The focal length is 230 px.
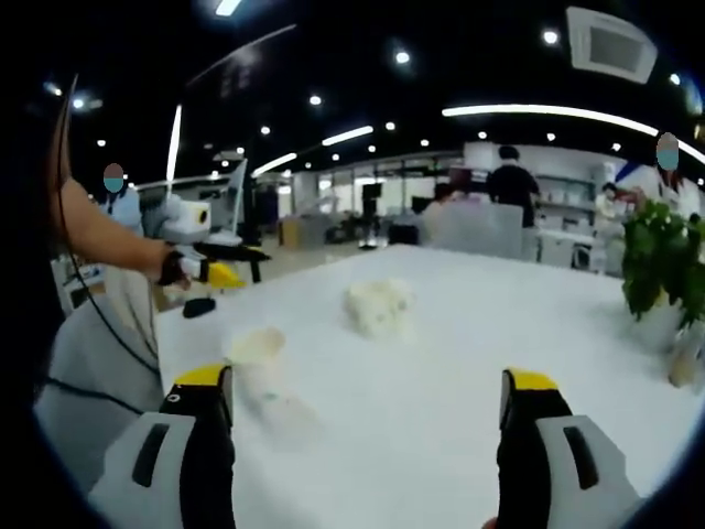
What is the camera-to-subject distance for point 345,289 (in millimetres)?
649

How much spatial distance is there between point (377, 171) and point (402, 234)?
199.8 centimetres

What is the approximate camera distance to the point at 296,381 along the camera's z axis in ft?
0.945

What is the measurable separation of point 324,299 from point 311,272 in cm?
26.5

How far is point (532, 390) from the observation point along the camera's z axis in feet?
0.221

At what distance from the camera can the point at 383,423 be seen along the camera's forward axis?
0.218 metres

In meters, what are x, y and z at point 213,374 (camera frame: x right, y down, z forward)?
(-0.070, 0.049, 0.083)

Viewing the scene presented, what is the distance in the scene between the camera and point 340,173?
5529 mm

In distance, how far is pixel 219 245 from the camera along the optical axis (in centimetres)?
35.0

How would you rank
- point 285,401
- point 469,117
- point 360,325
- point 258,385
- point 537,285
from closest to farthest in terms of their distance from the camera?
1. point 258,385
2. point 285,401
3. point 360,325
4. point 537,285
5. point 469,117

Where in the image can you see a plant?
[661,265]

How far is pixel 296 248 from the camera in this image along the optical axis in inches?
214.56

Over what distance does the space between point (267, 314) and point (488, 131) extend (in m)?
5.516

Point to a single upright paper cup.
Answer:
[256,353]

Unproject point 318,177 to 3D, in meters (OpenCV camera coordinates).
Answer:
(-1.140, -2.299, 5.576)

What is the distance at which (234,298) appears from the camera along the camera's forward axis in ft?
1.920

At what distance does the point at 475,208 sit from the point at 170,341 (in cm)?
128.2

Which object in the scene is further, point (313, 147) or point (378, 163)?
point (378, 163)
